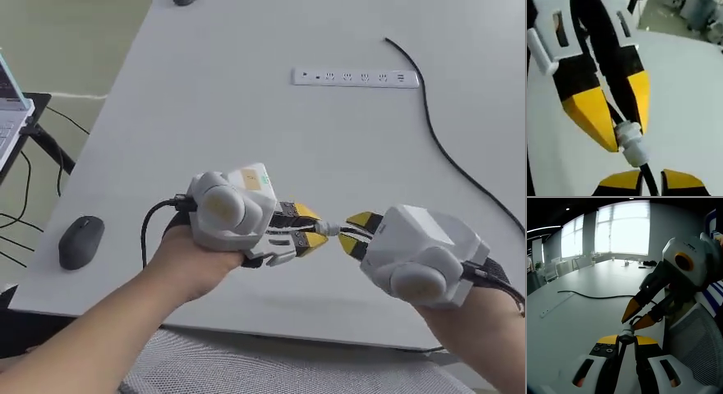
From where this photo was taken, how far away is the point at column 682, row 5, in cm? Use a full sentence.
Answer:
From where the picture was taken, the point at column 682, row 5 is about 369.7 cm away.
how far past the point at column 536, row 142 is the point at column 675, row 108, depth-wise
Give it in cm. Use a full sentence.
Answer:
In this image, the point at column 675, row 108 is behind the point at column 536, row 142 by roughly 15.1 cm.
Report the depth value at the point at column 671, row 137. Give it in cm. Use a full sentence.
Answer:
The camera sees the point at column 671, row 137 at a depth of 33.5 cm.
